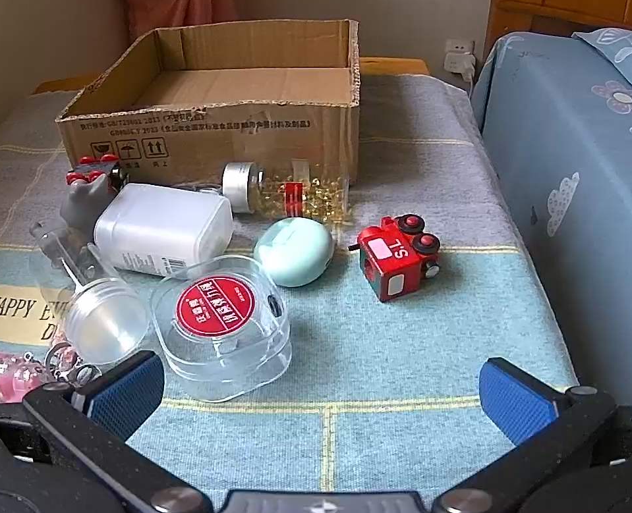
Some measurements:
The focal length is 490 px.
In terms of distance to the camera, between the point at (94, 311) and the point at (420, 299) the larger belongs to the point at (420, 299).
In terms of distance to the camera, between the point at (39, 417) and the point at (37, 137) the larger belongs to the point at (37, 137).
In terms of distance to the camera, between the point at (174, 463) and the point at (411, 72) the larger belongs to the point at (411, 72).
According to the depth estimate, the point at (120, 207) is 33.2 centimetres from the camera.
